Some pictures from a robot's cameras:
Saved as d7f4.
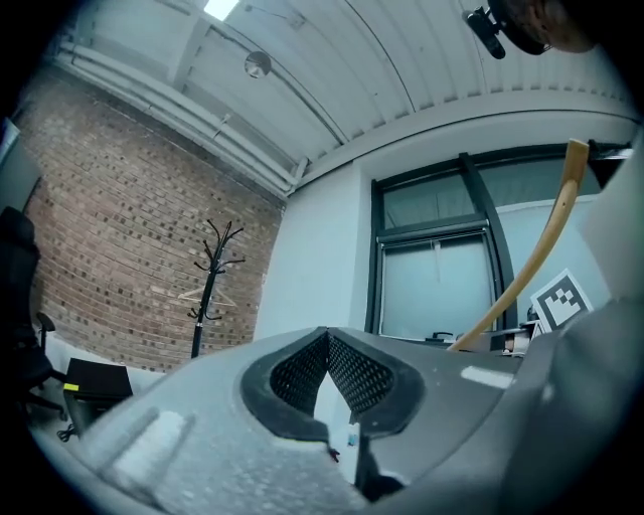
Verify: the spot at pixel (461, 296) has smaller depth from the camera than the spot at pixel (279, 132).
yes

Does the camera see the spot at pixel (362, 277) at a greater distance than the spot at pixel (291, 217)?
no

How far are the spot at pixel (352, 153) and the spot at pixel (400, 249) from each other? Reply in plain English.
From the spot at pixel (352, 153) to the spot at pixel (400, 249) it is 1.05 m.

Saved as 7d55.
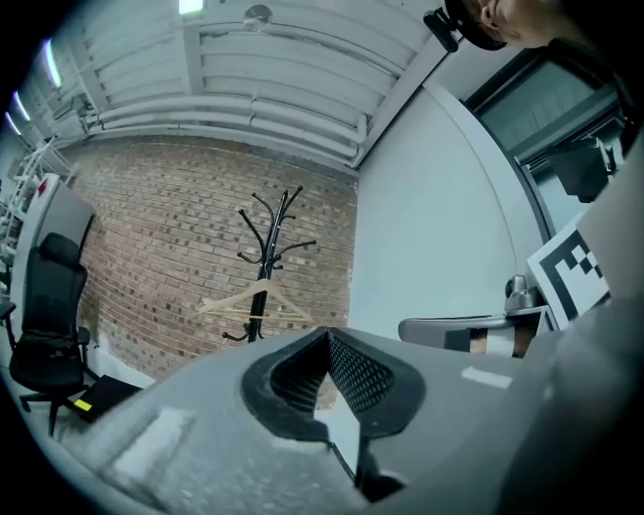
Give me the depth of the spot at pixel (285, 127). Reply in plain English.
The spot at pixel (285, 127) lies at roughly 1.01 m from the camera.

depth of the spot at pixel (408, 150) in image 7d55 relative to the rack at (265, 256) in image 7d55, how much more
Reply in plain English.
The extra depth of the spot at pixel (408, 150) in image 7d55 over the rack at (265, 256) in image 7d55 is 0.19 m.

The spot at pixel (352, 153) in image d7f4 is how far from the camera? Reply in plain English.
From the lens, the spot at pixel (352, 153) in image d7f4 is about 1.33 m away.

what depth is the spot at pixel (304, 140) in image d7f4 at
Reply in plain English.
In camera coordinates, the spot at pixel (304, 140) in image d7f4 has a depth of 1.45 m.

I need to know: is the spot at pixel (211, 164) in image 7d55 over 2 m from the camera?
no

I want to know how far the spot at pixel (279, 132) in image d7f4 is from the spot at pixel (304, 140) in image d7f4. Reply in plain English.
The segment joining the spot at pixel (279, 132) in image d7f4 and the spot at pixel (304, 140) in image d7f4 has a length of 0.29 m.

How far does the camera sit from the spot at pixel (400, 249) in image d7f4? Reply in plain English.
The distance between the camera and the spot at pixel (400, 249) in image d7f4 comes out to 1.14 m.

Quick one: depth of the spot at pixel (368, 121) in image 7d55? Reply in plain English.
In camera coordinates, the spot at pixel (368, 121) in image 7d55 has a depth of 1.17 m.

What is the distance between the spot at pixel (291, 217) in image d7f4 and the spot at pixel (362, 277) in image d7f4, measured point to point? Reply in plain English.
Measured point to point, the spot at pixel (291, 217) in image d7f4 and the spot at pixel (362, 277) in image d7f4 are 1.16 m apart.

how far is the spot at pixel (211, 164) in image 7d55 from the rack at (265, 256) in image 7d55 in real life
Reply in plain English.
The rack at (265, 256) in image 7d55 and the spot at pixel (211, 164) in image 7d55 are 1.17 m apart.

